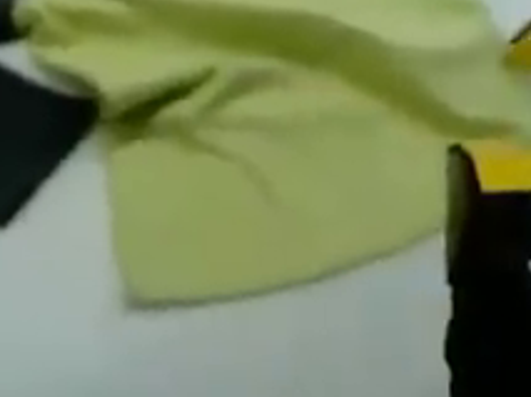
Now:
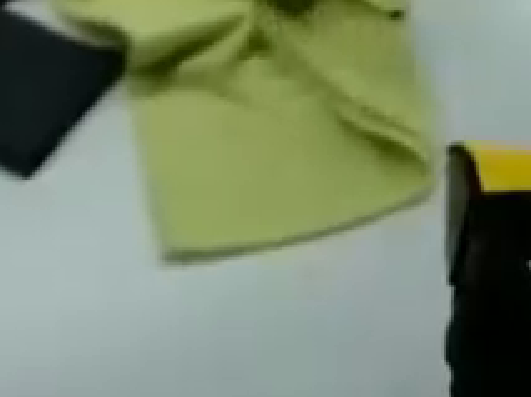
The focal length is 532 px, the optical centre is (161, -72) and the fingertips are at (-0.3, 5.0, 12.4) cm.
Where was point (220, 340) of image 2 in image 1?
[191, 385]
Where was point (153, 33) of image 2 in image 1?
[128, 82]
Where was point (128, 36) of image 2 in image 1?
[102, 85]
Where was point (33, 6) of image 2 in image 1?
[9, 53]
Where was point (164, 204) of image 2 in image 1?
[135, 255]
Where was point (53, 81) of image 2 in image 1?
[27, 130]
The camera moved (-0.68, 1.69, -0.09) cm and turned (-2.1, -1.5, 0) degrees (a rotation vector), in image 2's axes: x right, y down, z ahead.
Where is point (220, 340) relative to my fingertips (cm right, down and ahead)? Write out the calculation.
In image 1: (191, 385)
Lens distortion: too large to triangulate
Depth ≈ 15.3 cm
Right of the camera ≈ 2.2 cm
Down from the camera ≈ 15.3 cm
Offset = (right, down, depth) - fingertips = (2.2, 15.3, 15.3) - (-0.3, 5.0, 12.4) = (2.5, 10.3, 2.9) cm
Between the fingers? no
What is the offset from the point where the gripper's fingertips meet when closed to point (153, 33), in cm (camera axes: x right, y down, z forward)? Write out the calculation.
In image 1: (128, 82)
Lens distortion: too large to triangulate
Depth ≈ 26.2 cm
Right of the camera = (x - centre x) × depth / focal length = (153 - 161) × 26.2 / 532 = -0.4 cm
Down from the camera = (y - centre y) × depth / focal length = (33 - (-72)) × 26.2 / 532 = 5.2 cm
Offset = (right, down, depth) - fingertips = (-0.4, 5.2, 26.2) - (-0.3, 5.0, 12.4) = (-0.1, 0.2, 13.8) cm
Between the fingers? no
